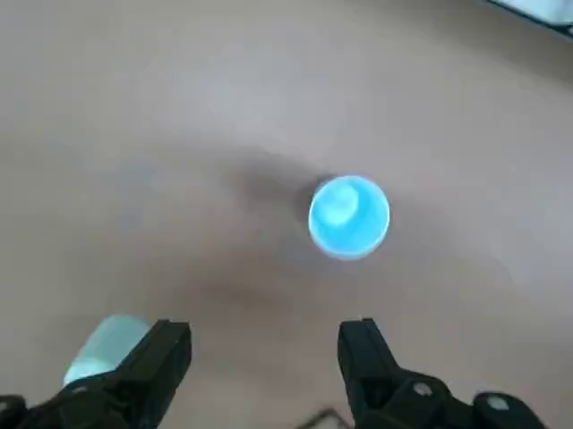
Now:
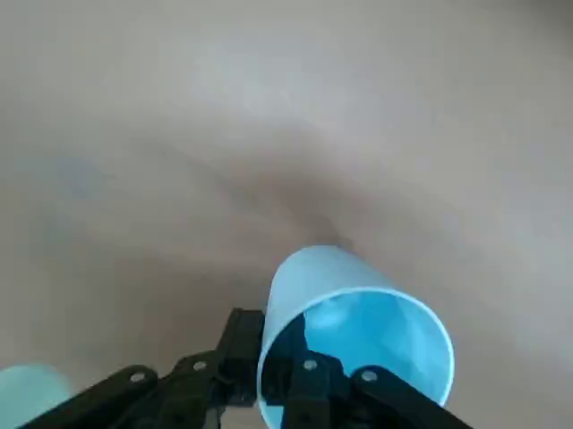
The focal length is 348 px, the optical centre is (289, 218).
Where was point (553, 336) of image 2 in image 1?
[480, 240]
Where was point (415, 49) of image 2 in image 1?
[354, 61]
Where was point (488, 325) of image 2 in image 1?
[435, 239]
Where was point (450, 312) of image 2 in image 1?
[407, 233]
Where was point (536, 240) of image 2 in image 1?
[456, 175]
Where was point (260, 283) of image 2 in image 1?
[275, 231]
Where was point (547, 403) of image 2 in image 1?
[485, 289]
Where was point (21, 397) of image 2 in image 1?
[125, 330]
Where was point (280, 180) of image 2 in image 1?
[279, 158]
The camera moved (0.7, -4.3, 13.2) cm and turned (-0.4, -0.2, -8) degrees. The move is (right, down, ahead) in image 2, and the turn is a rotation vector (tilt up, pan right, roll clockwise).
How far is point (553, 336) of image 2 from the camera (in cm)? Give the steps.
Match in image 1: (480, 240)
Lens distortion: small
With the camera's turn undone = (480, 240) rotated by (0.4, 0.2, 8) degrees = (477, 264)
Disparity in x = 477 - 553 = -76 px
Pixels from centre = 477 - 289 = 188 px
Depth = (focal length × move right - pixels from centre × move ahead) / disparity = (348 × 0.7 - 188 × 13.2) / (-76) = (243.6 - 2481.6) / (-76) = -2238 / (-76) = 29.4 cm
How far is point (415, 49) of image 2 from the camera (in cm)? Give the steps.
Match in image 1: (354, 61)
Lens distortion: small
With the camera's turn undone = (354, 61) rotated by (0.4, 0.2, 8) degrees = (377, 69)
Disparity in x = 377 - 415 = -38 px
Pixels from centre = 377 - 289 = 88 px
Depth = (focal length × move right - pixels from centre × move ahead) / disparity = (348 × 0.7 - 88 × 13.2) / (-38) = (243.6 - 1161.6) / (-38) = -918 / (-38) = 24.2 cm
